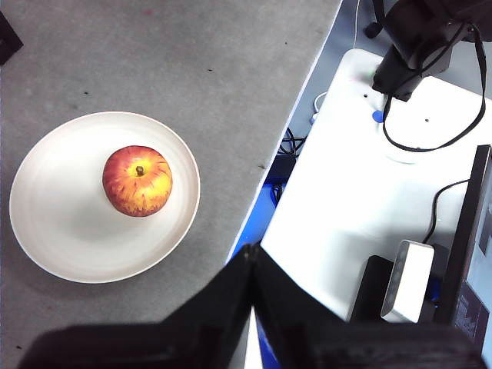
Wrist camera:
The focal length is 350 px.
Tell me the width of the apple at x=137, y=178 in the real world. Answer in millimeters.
70 mm
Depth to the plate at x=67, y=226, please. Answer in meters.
0.386 m
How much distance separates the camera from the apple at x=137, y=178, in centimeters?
36.1 cm
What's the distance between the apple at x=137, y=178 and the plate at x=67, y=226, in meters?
0.102 m
